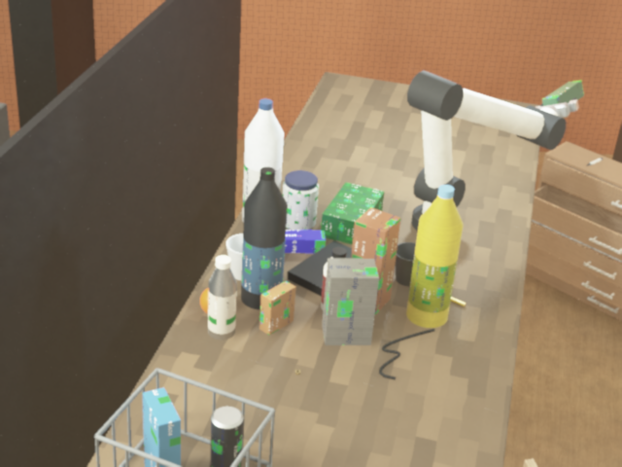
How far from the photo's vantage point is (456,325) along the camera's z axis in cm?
216.3

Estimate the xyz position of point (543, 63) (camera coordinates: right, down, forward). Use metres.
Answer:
(1.077, -0.784, 4.745)

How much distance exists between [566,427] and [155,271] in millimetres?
1433

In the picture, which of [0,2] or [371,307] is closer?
[371,307]

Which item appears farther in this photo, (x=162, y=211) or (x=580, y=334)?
(x=580, y=334)

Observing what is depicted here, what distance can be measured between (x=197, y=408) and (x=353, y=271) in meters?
0.399

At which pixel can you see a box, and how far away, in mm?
[349,210], 2412 mm

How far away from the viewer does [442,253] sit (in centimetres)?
205.1

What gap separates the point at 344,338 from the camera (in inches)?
81.48

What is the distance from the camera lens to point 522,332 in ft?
12.245

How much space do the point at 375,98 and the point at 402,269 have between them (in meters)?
0.997

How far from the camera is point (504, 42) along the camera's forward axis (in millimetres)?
4682

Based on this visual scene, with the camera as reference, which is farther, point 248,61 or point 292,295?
point 248,61

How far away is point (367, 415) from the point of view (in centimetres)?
190.6

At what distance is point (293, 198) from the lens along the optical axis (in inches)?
94.08

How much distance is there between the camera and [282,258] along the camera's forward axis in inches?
83.64

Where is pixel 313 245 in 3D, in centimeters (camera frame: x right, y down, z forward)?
(0.6, 2.8, 235.1)

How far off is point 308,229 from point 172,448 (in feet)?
2.958
